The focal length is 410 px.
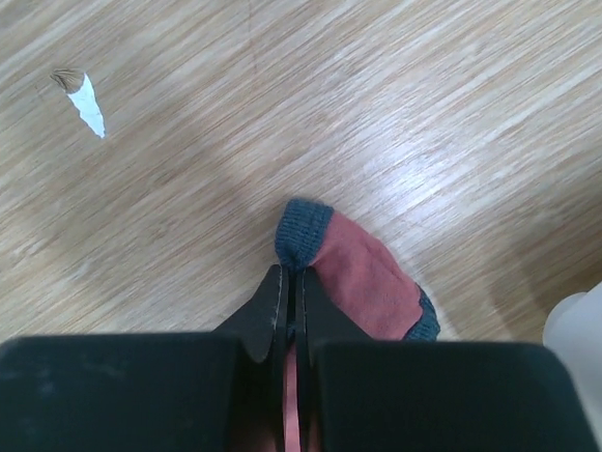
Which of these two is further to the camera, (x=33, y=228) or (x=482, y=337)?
(x=482, y=337)

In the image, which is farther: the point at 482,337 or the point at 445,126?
the point at 482,337

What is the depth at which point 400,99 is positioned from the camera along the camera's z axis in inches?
5.59

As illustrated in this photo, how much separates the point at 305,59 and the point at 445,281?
3.85 inches

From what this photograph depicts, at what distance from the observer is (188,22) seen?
0.435 ft

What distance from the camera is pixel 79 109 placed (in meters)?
0.136

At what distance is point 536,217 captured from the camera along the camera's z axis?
0.509 feet

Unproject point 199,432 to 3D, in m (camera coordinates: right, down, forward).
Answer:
(-0.008, 0.016, 0.031)

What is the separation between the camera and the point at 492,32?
13.9cm

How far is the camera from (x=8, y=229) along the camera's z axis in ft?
0.472

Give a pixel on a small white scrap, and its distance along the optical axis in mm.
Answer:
(87,106), 136 mm

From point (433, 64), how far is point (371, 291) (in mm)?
82

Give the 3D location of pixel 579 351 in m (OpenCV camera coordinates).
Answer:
(0.081, 0.036, 0.116)

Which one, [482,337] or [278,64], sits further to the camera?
[482,337]

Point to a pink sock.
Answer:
(356, 266)

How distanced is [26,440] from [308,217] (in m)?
0.116

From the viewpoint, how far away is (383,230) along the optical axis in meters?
0.152

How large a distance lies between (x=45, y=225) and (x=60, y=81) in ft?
0.165

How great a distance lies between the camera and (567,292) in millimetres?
163
